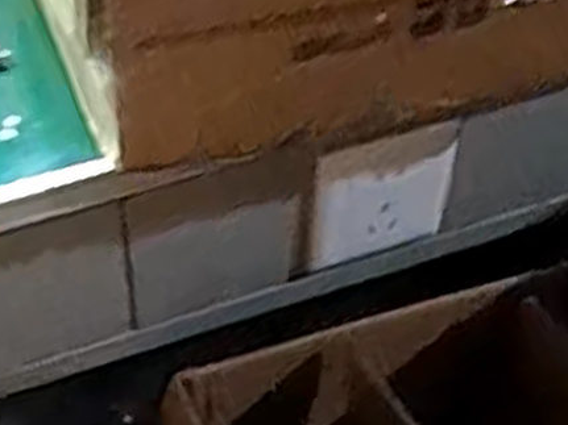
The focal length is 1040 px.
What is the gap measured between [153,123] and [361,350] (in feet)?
0.682

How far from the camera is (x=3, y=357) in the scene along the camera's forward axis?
534 mm

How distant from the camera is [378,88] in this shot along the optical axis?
0.466 meters

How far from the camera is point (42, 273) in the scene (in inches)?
19.94

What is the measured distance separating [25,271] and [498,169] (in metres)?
0.275

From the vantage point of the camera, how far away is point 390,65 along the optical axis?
1.506 ft

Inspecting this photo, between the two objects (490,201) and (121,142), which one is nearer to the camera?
(121,142)

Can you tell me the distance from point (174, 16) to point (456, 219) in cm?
28.3

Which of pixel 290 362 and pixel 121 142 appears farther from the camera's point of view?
pixel 290 362

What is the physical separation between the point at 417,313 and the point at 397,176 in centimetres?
7.4

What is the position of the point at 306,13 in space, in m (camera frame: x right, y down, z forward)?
(0.008, -0.079, 0.426)

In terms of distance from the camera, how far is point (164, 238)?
0.527m

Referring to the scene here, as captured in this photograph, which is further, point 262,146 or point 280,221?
point 280,221

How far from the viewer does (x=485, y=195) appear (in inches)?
24.78

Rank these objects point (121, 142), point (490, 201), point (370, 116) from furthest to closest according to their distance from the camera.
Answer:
point (490, 201)
point (370, 116)
point (121, 142)

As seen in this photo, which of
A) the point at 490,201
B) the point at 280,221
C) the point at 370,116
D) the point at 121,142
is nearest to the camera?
the point at 121,142

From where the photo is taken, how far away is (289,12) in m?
0.422

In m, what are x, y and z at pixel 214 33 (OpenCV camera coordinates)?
(-0.028, -0.070, 0.415)

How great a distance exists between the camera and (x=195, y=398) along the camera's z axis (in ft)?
1.805

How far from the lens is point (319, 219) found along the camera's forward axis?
1.881ft

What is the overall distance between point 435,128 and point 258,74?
15.9 centimetres

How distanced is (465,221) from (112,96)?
28.7cm

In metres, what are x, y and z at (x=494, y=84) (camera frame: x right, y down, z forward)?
(0.092, -0.057, 0.495)
